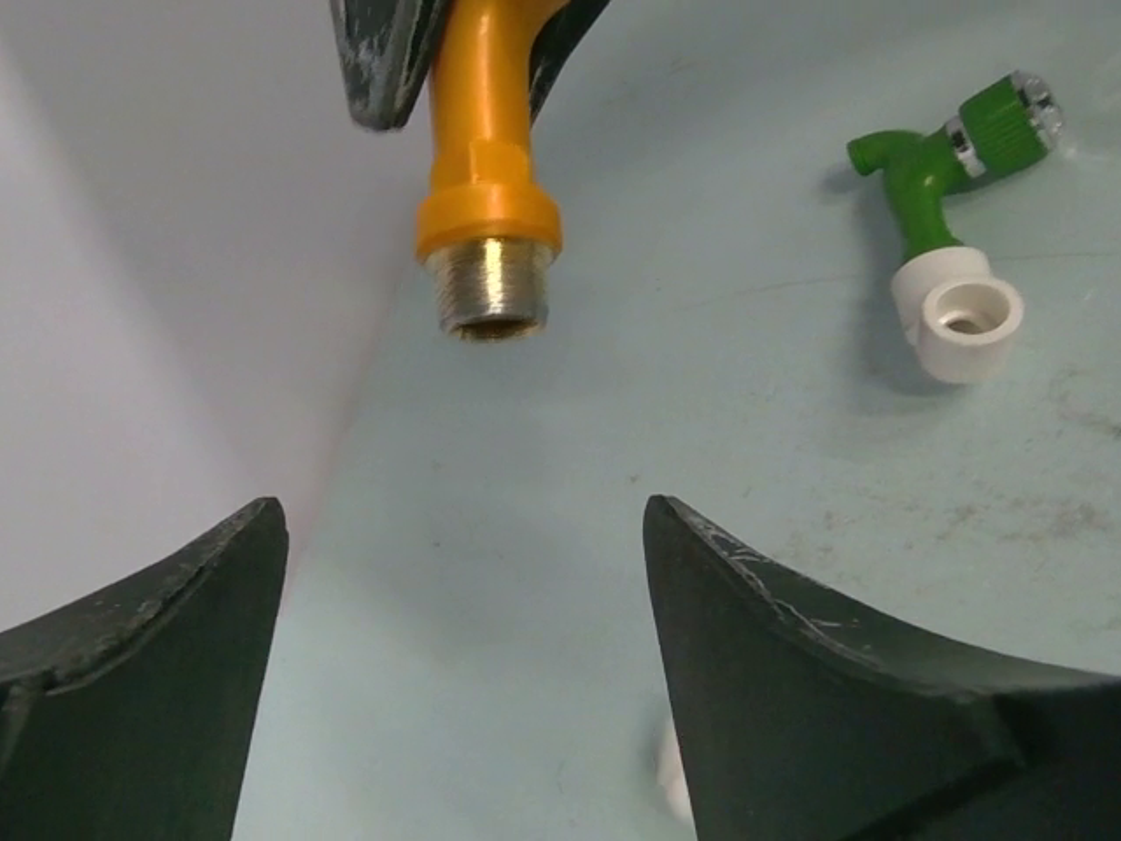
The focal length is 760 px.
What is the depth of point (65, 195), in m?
0.627
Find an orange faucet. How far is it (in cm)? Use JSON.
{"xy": [491, 218], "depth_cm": 12.8}
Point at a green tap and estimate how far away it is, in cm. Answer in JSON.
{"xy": [1001, 132], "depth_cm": 32.2}
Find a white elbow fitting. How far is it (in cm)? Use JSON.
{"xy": [960, 307], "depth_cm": 30.0}
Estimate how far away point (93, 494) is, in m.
0.655
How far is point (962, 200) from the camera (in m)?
0.357
